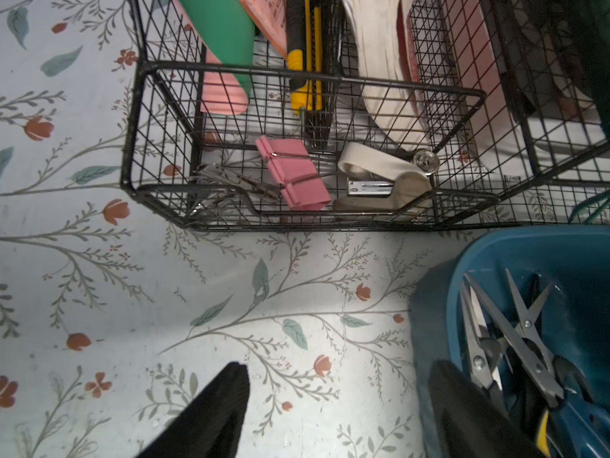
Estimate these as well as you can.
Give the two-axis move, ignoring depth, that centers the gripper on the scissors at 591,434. 14.7 centimeters to the right and 7.7 centimeters down, roughly.
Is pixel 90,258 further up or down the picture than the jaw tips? Pixel 90,258 is further up in the picture.
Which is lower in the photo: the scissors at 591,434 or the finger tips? In the photo, the scissors at 591,434 appears lower than the finger tips.
